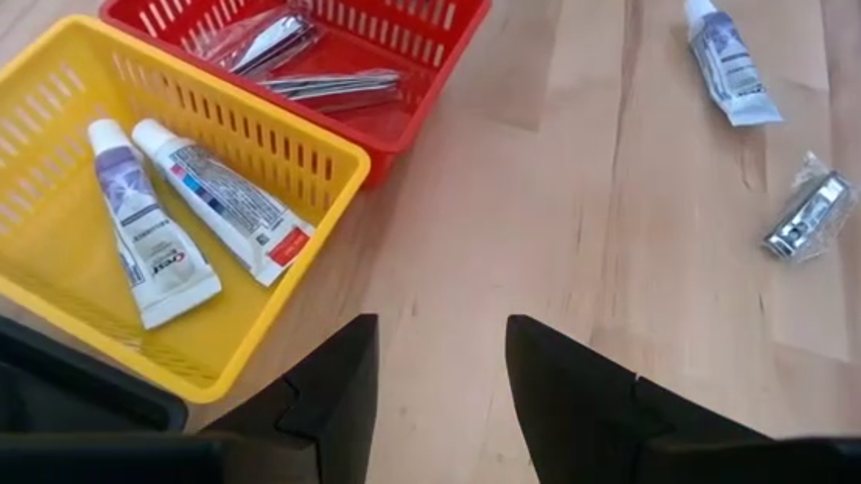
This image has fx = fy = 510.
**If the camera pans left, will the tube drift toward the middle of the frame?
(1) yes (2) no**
2

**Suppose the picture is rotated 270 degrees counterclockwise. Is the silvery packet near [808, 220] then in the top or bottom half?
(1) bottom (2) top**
1

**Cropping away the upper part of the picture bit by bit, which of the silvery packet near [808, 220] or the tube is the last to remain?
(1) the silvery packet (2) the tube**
1

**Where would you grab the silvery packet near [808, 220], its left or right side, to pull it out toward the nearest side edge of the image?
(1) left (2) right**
2

